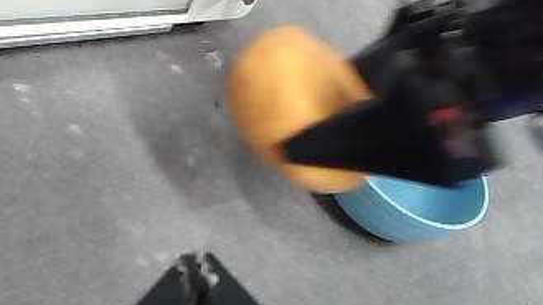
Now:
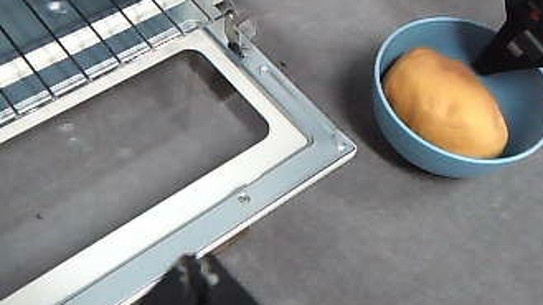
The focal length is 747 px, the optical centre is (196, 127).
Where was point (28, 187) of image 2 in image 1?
out of view
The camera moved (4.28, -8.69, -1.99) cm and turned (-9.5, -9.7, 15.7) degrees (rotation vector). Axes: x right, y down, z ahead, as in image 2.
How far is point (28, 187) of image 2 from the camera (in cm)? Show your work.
Match in image 1: out of view, so can't triangulate
Estimated depth ≈ 48.7 cm
